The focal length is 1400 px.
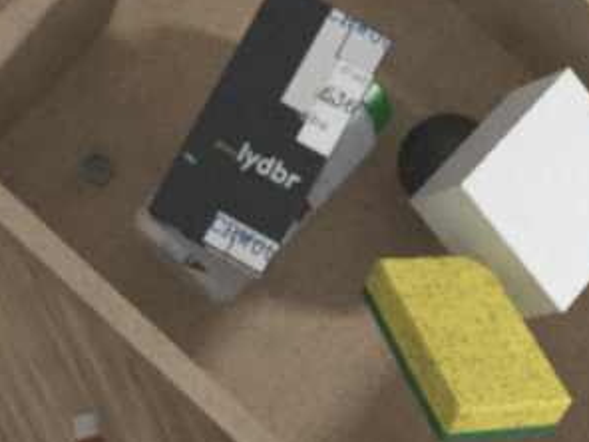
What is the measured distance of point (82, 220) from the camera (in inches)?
31.65

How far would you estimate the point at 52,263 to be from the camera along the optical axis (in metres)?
0.68

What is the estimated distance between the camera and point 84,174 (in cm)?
79.9

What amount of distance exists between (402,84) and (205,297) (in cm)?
17.8

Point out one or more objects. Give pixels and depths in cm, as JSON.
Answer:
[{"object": "sponge", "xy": [464, 349], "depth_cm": 66.9}]

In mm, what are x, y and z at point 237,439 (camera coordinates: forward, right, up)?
(671, -27, -105)

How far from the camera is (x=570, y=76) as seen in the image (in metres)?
0.74

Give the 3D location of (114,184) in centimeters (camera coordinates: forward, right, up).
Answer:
(81.0, -10.5, 2.1)

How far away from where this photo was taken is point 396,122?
2.729 ft

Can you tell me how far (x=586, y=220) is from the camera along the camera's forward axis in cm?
73.2

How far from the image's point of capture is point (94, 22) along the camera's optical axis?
794mm

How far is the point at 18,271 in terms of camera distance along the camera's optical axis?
798mm
